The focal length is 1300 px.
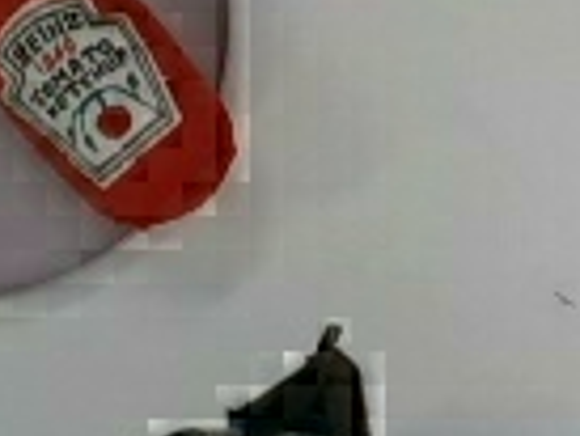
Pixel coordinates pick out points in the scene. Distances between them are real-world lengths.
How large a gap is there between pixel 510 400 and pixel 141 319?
151 millimetres

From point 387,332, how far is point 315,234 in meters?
0.048

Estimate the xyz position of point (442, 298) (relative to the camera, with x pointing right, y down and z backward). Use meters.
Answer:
(0.061, 0.032, -0.524)

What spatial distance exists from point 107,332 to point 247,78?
0.381 ft

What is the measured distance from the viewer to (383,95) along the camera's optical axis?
518 millimetres

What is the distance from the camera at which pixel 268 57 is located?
0.513 metres

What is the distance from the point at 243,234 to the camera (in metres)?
0.521

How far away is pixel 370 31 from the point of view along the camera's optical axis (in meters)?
0.516

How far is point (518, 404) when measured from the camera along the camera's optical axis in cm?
52.5

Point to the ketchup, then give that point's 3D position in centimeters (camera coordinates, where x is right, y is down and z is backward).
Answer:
[44,57], at (-8.6, -5.6, -45.4)

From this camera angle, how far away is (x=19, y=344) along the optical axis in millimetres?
525

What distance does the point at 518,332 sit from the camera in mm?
527

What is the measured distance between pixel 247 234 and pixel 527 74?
0.129 metres

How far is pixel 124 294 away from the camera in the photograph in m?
0.524

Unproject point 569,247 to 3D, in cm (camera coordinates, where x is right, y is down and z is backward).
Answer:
(11.2, 1.2, -52.7)
